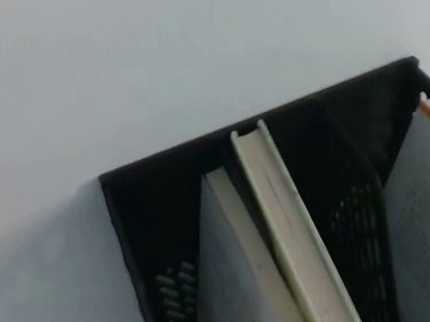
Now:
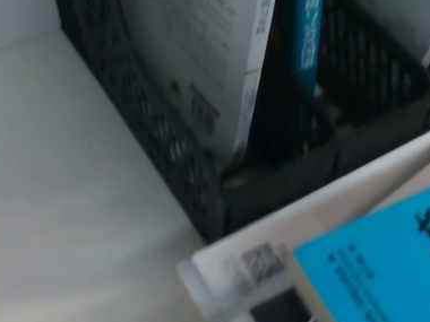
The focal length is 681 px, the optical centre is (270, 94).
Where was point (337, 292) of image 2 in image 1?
out of view
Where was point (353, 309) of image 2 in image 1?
out of view
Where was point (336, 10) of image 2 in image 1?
out of view
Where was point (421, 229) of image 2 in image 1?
out of view
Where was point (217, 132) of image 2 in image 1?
out of view
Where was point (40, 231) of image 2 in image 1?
out of view
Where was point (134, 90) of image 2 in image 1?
out of view
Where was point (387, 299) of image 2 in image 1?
out of view
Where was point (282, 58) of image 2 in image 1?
out of view
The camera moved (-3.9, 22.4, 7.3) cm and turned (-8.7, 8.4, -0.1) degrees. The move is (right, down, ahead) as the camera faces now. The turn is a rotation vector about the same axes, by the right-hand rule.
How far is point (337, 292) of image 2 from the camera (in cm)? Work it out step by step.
Match in image 1: out of view, so can't triangulate
Estimated depth ≈ 36.3 cm
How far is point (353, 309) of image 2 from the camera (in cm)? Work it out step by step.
Match in image 1: out of view, so can't triangulate
Estimated depth ≈ 35.8 cm
